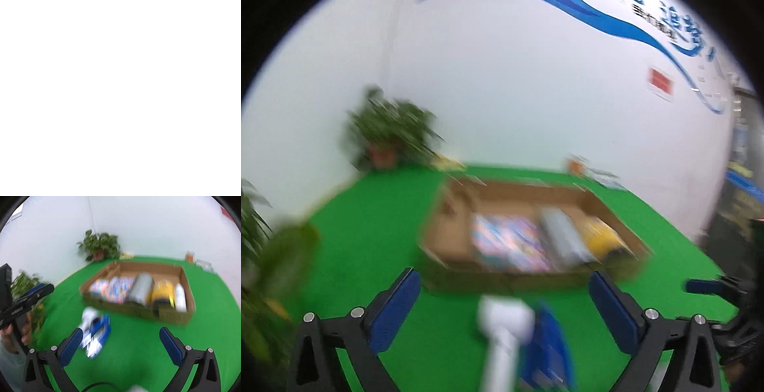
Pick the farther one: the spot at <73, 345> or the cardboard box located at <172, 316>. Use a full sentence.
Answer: Checking the spot at <73, 345> against the cardboard box located at <172, 316>, the farther from the camera turns out to be the cardboard box located at <172, 316>.
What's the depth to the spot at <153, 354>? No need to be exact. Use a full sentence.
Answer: The z-distance from the camera to the spot at <153, 354> is 21cm.
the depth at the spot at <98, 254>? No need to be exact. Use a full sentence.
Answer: The distance from the camera to the spot at <98, 254> comes out to 89cm.
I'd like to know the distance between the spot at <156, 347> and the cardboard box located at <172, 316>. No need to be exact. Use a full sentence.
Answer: The direct distance between the spot at <156, 347> and the cardboard box located at <172, 316> works out to 10cm.
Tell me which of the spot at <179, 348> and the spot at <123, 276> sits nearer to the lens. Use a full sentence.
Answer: From the camera's viewpoint, the closer of the spot at <179, 348> and the spot at <123, 276> is the spot at <179, 348>.
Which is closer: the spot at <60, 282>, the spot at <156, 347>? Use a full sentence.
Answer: Comparing how far the spot at <60, 282> and the spot at <156, 347> are from the camera, the nearer is the spot at <156, 347>.
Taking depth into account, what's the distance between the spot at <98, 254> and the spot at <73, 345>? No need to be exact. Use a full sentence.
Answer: A straight line from the spot at <98, 254> to the spot at <73, 345> would be 100cm long.
